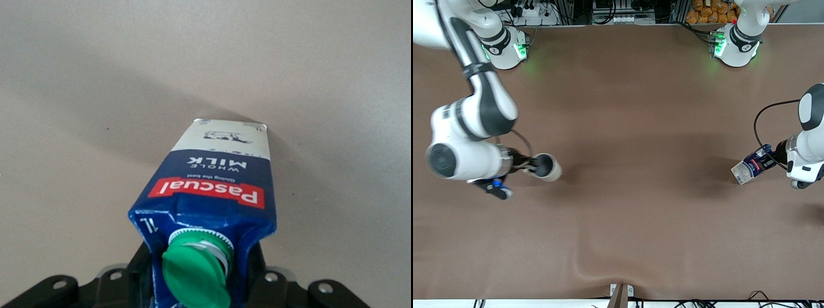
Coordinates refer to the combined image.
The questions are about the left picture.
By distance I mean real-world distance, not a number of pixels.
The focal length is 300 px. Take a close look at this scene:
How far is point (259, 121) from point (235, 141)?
0.094 metres

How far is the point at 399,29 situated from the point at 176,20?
0.208m

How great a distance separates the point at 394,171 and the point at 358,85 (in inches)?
3.93

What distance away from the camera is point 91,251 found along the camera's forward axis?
15.27 inches

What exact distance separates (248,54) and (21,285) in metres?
0.426

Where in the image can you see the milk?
[217,185]

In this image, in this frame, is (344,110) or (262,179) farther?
(344,110)

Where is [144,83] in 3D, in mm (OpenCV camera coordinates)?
(-62, -73, 310)

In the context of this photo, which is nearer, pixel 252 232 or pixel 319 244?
pixel 252 232

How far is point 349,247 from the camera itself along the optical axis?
0.336m

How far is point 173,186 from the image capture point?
15.5 centimetres

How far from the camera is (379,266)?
1.110ft

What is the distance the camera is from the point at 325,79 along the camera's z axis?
283mm

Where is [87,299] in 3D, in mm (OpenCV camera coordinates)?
(-43, 53, 111)

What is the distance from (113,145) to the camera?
0.336 metres

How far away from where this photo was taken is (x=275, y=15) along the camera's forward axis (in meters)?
0.272

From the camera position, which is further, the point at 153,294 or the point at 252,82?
the point at 252,82

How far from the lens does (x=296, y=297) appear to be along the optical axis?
110 millimetres
